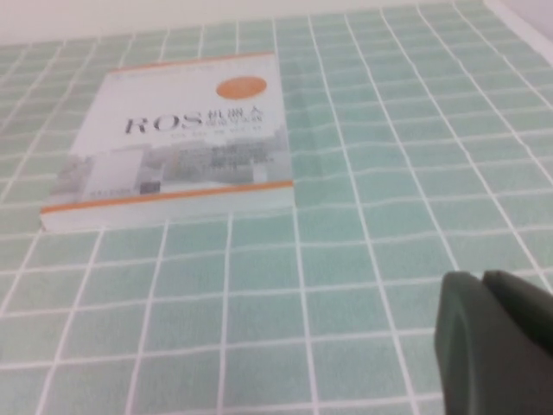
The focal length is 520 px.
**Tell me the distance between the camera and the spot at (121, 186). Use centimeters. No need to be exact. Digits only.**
41

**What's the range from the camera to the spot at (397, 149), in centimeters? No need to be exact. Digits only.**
44

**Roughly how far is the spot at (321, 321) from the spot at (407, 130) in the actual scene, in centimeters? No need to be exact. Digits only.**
23

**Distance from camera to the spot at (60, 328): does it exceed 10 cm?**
yes

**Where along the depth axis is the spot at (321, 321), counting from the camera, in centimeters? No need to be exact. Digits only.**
30

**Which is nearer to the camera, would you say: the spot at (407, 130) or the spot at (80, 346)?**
spot at (80, 346)

